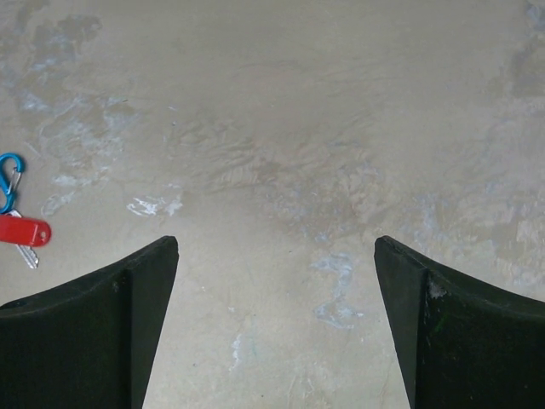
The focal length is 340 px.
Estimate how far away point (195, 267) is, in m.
0.266
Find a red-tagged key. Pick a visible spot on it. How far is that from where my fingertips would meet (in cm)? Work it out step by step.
Where the fingertips would meet: pixel (275, 244), depth ≈ 15.0 cm
Red-tagged key: pixel (18, 230), depth ≈ 27.1 cm
Ahead = object depth - fingertip depth = 27.1 - 15.0 = 12.1 cm
Right of the fingertips ≈ -21.2 cm
Down from the fingertips ≈ 0.2 cm
Straight-line distance = √(ahead² + right² + down²) = √(12.1² + (-21.2)² + 0.2²) = 24.4 cm
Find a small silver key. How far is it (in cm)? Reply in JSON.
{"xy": [29, 256], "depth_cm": 27.4}
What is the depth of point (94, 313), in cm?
8.3
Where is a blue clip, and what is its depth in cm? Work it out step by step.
Pixel: (8, 183)
Edge pixels: (12, 152), (12, 209)
Size in pixels = 209 - 152 = 57 px
Real size ≈ 4.7 cm
Depth = focal length × real size / size in pixels = 340 × 4.7 / 57 = 28.0 cm
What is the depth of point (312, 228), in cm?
26.3
